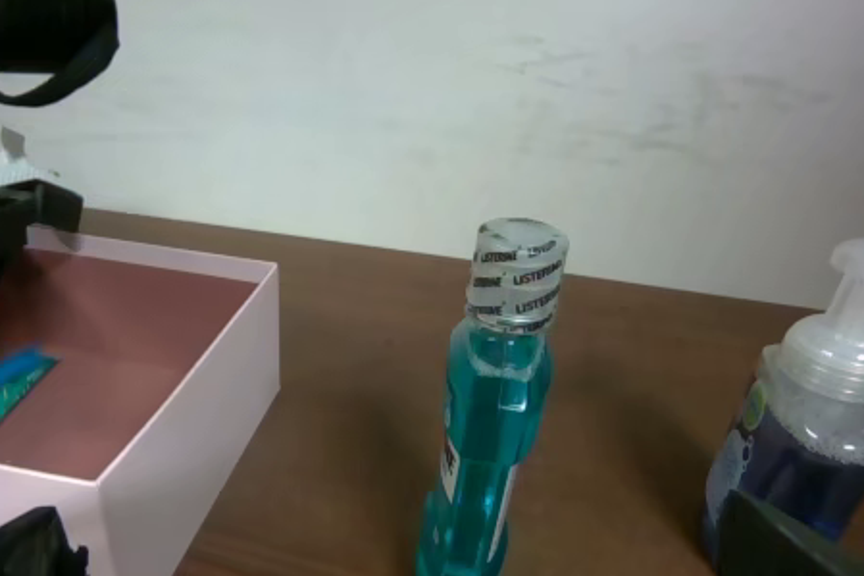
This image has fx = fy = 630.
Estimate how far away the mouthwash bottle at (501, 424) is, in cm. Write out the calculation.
Real size ~ 3.2 cm
Edges: (446, 416), (537, 430)
Size in pixels = sqrt((537 - 446)**2 + (430 - 416)**2) = 92 px
Depth = focal length * real size / size in pixels = 630 * 3.2 / 92 = 21.9 cm
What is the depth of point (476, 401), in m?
0.215
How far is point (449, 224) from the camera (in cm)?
61.7
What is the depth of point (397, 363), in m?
0.461
